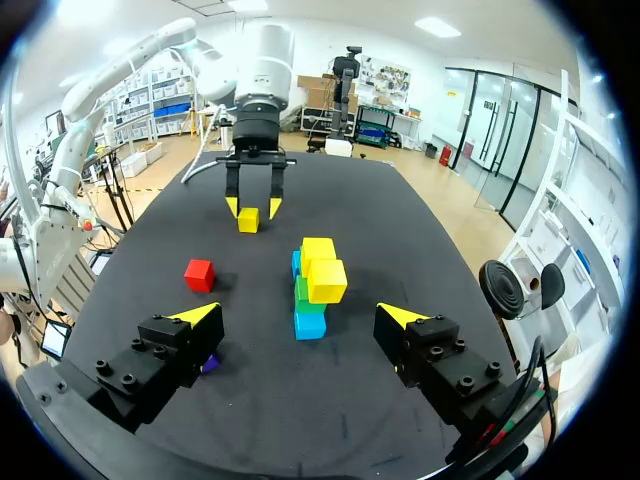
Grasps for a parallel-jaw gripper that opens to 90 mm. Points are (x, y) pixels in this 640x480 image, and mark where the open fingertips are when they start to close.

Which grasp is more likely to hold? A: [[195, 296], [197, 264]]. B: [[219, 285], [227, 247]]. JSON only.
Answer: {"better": "A", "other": "slips"}

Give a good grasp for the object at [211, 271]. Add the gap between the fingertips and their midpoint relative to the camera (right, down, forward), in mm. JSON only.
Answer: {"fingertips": [[201, 302], [210, 260]], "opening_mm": 70, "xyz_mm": [-134, 63, 254]}

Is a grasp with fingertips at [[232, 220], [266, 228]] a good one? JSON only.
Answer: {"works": true}

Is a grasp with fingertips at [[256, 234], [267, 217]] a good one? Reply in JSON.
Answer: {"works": false, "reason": "slips"}

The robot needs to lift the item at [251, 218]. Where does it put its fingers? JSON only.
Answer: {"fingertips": [[234, 222], [264, 224]]}

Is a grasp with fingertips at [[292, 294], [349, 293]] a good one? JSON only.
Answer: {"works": true}

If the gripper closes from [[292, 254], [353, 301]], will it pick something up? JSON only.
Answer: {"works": true}

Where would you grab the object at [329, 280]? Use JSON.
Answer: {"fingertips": [[282, 284], [354, 282]]}

